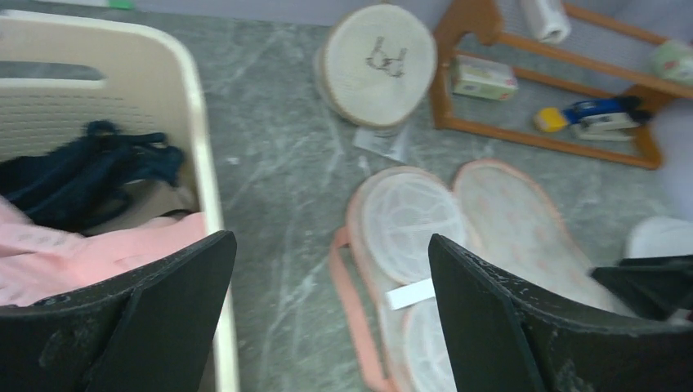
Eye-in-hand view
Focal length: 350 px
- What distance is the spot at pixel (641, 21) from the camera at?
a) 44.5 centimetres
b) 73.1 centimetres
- b)
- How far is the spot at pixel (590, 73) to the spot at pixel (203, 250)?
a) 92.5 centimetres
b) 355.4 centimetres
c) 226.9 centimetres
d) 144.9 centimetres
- a)
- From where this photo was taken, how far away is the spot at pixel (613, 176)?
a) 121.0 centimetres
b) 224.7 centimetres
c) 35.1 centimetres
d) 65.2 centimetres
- d)
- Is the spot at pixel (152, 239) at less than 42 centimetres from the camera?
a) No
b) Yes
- b)
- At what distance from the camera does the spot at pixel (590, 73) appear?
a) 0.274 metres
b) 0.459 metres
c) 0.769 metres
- c)
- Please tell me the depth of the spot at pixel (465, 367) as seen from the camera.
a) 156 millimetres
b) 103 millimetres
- b)
